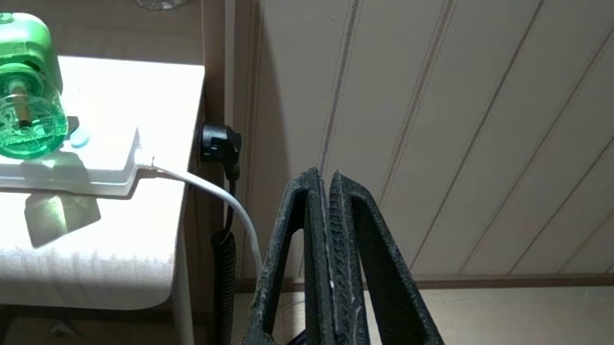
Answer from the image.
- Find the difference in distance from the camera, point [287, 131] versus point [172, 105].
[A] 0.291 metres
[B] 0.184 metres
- B
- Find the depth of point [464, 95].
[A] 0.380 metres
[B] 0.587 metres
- B
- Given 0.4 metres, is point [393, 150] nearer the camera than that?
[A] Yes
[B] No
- B
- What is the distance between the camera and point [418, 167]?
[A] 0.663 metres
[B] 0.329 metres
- A
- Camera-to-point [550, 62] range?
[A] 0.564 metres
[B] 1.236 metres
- A
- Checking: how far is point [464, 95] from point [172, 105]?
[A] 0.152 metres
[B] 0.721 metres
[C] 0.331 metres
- C
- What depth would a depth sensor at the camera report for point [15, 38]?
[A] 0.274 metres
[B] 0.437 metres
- A
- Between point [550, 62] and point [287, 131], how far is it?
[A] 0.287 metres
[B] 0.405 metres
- A
